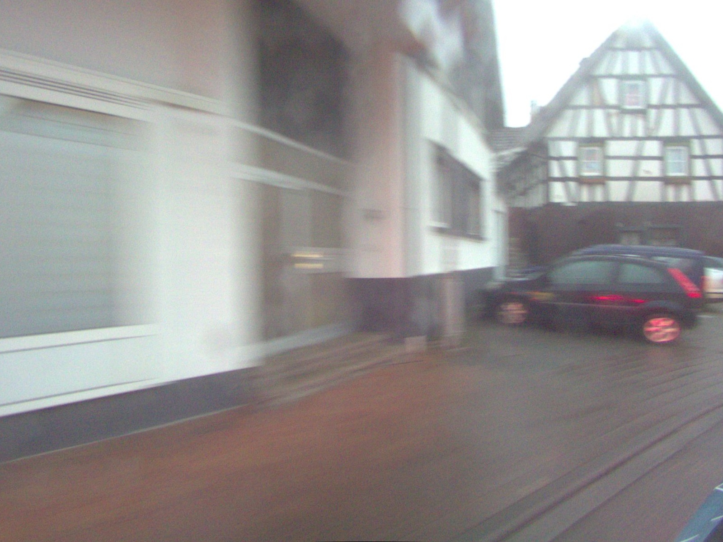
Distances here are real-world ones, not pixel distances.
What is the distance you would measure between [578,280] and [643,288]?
1028mm

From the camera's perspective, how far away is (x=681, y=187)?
16869 mm

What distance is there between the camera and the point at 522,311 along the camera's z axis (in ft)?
28.2

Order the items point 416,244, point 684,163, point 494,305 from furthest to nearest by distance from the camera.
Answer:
point 684,163
point 494,305
point 416,244

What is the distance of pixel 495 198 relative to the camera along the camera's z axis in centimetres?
1376

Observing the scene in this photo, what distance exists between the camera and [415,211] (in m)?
6.48

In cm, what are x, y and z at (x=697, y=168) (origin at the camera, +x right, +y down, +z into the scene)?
(1279, -377, 1678)

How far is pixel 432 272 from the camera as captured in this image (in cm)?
744

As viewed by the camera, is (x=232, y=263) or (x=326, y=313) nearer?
(x=232, y=263)

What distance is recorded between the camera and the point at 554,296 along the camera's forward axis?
8369mm

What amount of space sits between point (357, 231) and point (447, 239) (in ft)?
7.55

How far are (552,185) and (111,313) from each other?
17.1 metres

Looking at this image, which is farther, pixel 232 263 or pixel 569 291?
pixel 569 291

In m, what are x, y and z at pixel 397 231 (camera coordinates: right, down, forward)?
(0.53, -0.56, 6.49)

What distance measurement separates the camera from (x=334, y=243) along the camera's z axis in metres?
6.68

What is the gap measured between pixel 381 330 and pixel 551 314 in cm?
383

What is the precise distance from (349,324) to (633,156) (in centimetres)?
1571

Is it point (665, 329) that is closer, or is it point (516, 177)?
point (665, 329)

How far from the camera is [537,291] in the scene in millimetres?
8569

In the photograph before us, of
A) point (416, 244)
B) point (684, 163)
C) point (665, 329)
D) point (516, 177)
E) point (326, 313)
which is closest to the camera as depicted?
point (326, 313)

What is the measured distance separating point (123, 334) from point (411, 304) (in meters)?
3.91

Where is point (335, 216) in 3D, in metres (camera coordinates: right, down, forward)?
(-0.38, -0.77, 6.60)

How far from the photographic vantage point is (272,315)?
5.02m
